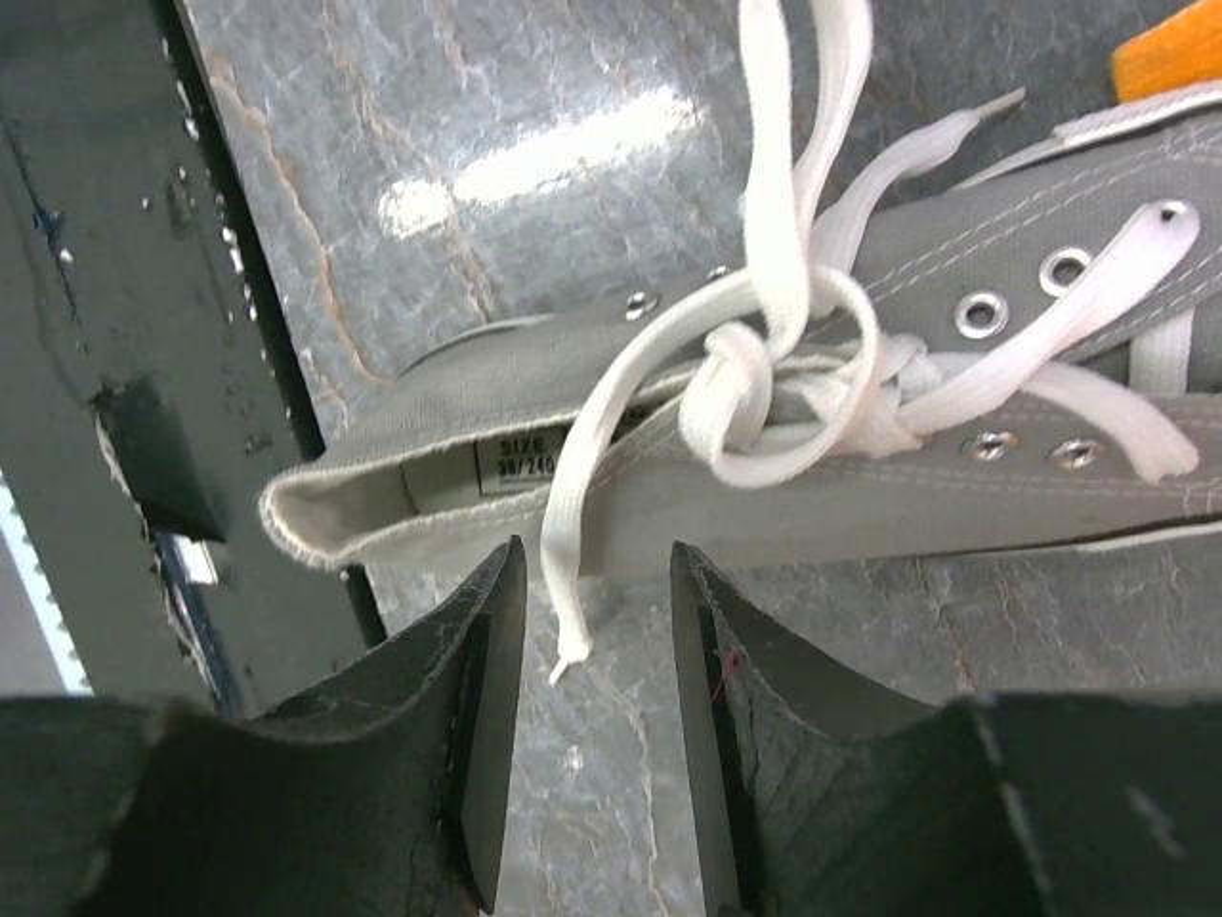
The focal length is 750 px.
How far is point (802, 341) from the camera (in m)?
0.13
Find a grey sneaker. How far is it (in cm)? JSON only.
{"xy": [978, 367], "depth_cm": 12.3}
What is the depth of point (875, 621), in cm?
20.2
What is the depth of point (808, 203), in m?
0.12
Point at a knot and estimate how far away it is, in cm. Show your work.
Pixel: (728, 400)
Opposite edges: (703, 461), (755, 330)
Apparent size = √((755 - 703)² + (461 - 330)²) = 141 px
Actual size ≈ 2.3 cm
Distance = focal length · actual size / apparent size = 750 · 2.3 / 141 = 12.2 cm
